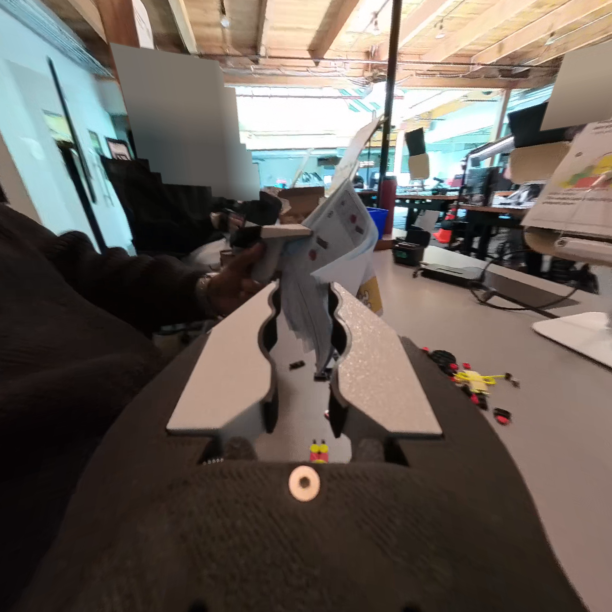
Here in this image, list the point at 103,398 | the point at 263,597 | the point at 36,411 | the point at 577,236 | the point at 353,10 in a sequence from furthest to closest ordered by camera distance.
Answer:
the point at 353,10
the point at 577,236
the point at 103,398
the point at 36,411
the point at 263,597

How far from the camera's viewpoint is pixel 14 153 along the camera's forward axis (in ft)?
9.166

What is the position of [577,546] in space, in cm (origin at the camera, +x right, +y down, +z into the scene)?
(18.0, 15.9, 17.0)

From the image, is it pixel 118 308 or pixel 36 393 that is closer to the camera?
pixel 36 393

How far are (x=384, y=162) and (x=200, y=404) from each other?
6.101 feet

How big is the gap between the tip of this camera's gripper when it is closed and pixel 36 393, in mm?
183

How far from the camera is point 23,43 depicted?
309.4 centimetres

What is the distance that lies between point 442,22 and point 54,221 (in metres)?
6.795

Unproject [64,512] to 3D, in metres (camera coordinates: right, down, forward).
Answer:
(-0.142, 0.121, 0.151)

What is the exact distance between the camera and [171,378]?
3.00 inches

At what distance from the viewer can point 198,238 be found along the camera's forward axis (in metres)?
1.153

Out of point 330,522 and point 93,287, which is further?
point 93,287

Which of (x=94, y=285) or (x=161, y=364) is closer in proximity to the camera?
(x=161, y=364)

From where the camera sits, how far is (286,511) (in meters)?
0.046

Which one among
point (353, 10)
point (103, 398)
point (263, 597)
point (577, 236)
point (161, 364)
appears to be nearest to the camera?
point (263, 597)

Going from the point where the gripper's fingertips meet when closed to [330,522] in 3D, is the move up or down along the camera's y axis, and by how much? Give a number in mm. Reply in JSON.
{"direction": "down", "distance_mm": 52}

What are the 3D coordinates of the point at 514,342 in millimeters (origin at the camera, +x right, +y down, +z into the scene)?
(308, 54, 380)

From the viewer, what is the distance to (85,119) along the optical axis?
13.385ft

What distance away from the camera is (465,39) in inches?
180.73

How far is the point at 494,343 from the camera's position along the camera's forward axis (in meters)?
0.382

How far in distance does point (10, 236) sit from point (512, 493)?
41.3 centimetres

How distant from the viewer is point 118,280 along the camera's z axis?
0.385 meters

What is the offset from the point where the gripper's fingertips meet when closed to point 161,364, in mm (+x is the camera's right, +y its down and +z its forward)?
(-157, 78, 126)

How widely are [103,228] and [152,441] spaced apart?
519.3cm

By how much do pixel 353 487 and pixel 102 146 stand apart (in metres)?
6.238

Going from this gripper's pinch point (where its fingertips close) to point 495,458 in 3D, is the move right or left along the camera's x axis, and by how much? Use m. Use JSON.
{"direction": "right", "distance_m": 0.043}

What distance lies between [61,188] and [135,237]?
11.854ft
